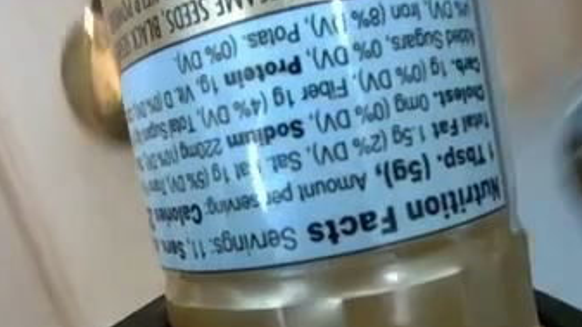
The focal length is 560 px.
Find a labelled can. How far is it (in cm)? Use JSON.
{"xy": [292, 16], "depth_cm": 6.8}
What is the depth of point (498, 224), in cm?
7.7
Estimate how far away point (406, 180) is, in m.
0.07
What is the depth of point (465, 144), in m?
0.07
